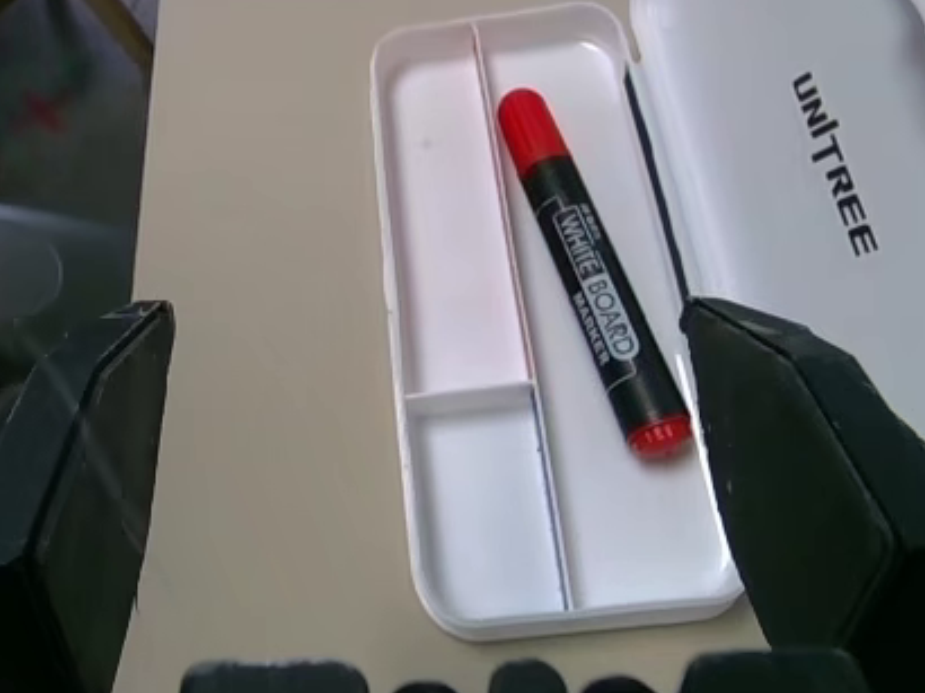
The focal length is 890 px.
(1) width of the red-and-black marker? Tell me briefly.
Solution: Approximately 1.6 centimetres.
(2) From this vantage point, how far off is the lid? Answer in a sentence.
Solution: Its depth is about 21.1 centimetres.
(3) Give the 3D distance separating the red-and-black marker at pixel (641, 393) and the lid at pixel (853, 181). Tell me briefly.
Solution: About 7.3 centimetres apart.
